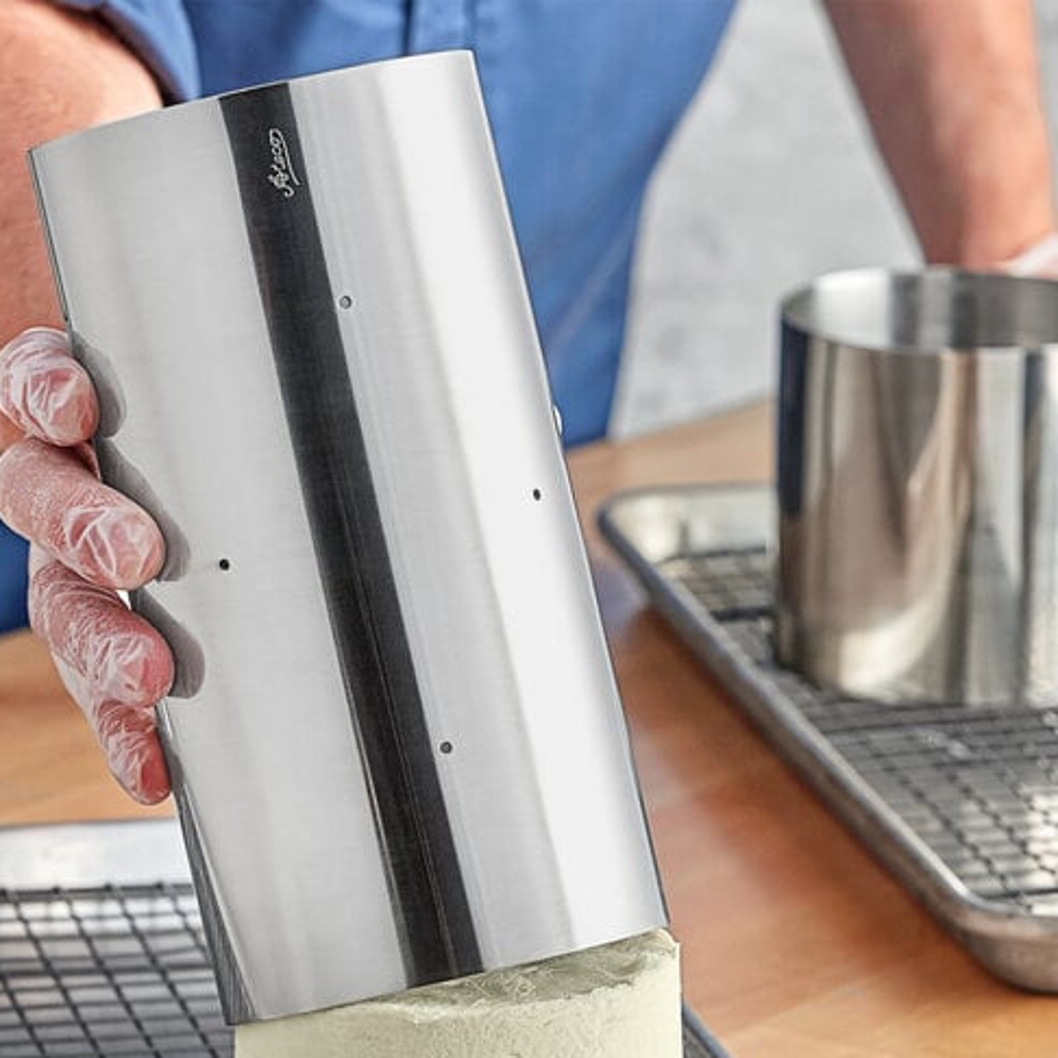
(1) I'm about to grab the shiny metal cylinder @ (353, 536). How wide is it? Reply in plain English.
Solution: The width across the shiny metal cylinder @ (353, 536) works out to 88 mm.
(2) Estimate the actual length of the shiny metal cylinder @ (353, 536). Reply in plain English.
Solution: Judging from the image, the shiny metal cylinder @ (353, 536) is about 180 mm long.
